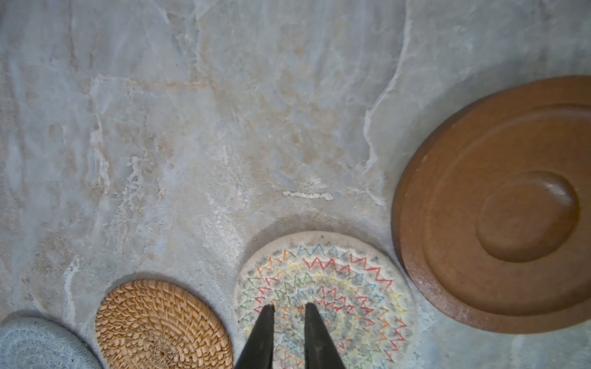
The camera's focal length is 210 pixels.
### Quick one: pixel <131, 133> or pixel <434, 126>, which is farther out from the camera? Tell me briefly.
Pixel <131, 133> is the more distant one.

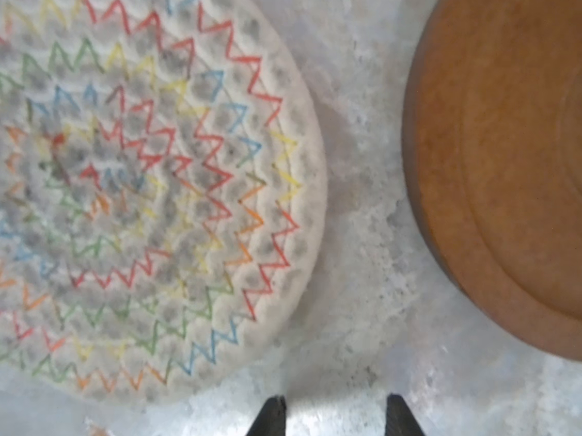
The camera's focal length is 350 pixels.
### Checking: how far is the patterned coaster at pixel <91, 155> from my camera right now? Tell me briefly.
8.6 cm from the camera.

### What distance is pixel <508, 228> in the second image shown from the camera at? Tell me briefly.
Close to 7.8 cm.

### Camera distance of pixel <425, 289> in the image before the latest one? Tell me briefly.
10.8 cm or so.

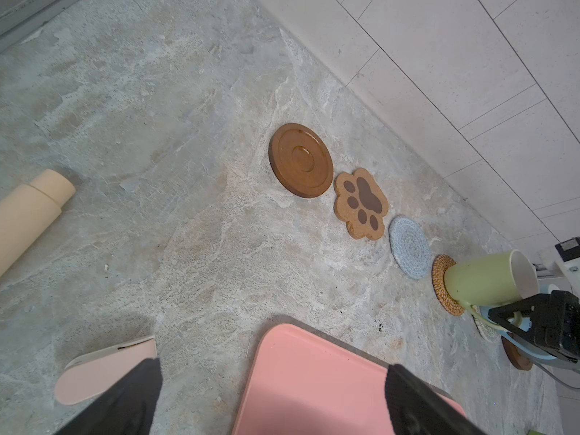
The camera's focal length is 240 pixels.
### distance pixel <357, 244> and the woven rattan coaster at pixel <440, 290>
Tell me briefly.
~20.9 cm

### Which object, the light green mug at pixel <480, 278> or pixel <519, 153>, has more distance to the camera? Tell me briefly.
Probably pixel <519, 153>.

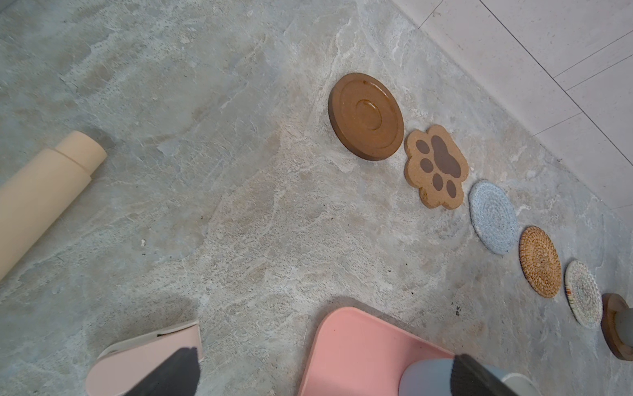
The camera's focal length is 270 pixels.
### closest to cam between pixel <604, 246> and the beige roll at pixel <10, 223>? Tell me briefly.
That would be the beige roll at pixel <10, 223>.

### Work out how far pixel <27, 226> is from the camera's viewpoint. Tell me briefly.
It's 18.1 cm away.

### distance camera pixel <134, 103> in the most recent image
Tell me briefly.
Its depth is about 24.6 cm.

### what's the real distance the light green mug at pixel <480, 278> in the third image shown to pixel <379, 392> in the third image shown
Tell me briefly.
Close to 25.4 cm.

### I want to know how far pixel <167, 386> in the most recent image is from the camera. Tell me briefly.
Around 7.5 cm.

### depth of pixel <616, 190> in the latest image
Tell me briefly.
The camera is 60.4 cm from pixel <616, 190> in the latest image.

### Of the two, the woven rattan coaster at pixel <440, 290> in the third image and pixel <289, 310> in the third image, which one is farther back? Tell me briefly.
Looks like the woven rattan coaster at pixel <440, 290> in the third image.

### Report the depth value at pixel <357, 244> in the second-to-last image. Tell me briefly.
I'd estimate 38.5 cm.

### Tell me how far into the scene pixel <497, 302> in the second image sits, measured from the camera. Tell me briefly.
About 8.0 cm.

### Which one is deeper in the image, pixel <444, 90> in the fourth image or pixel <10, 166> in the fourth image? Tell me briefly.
The farther one is pixel <444, 90> in the fourth image.

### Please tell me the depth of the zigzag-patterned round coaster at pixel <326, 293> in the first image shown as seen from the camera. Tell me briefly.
Maybe 11.8 cm.

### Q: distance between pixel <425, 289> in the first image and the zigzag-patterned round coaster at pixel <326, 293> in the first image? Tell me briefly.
Around 5.1 cm.

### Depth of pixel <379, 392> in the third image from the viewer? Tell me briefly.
Close to 31.6 cm.

